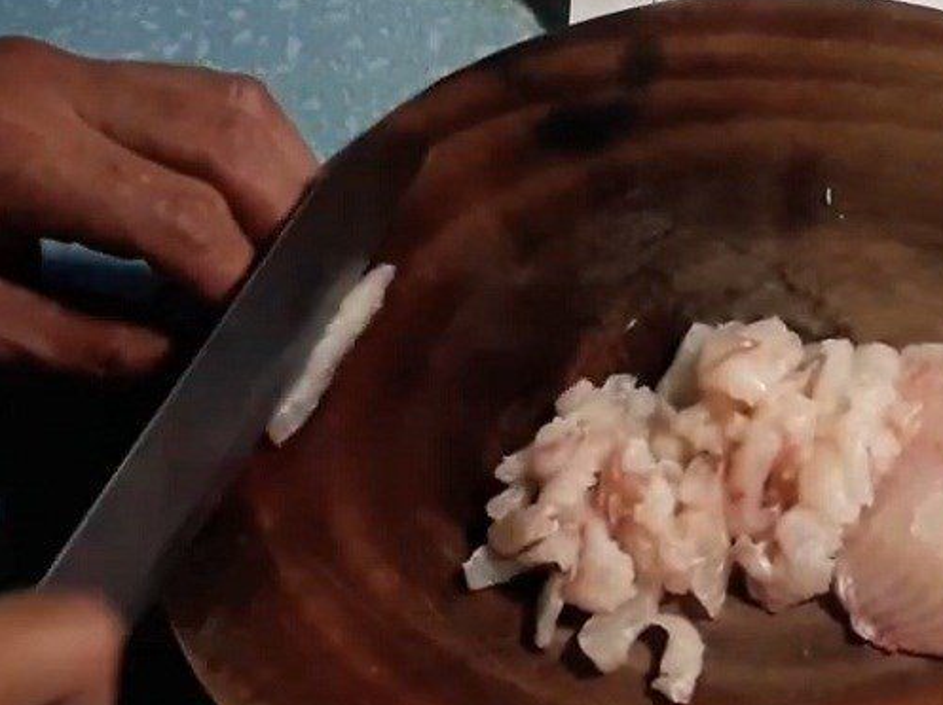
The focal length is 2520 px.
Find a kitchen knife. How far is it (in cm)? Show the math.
Position in the image: (236, 378)
Edges: (95, 590), (399, 135)
Size in pixels = √((399 − 95)² + (590 − 135)²) = 547 px
Physical size ≈ 13.5 cm
Depth = focal length × physical size / size in pixels = 2520 × 13.5 / 547 = 62.2 cm
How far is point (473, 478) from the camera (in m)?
0.65
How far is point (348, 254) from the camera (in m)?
0.65
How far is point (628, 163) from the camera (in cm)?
68.7
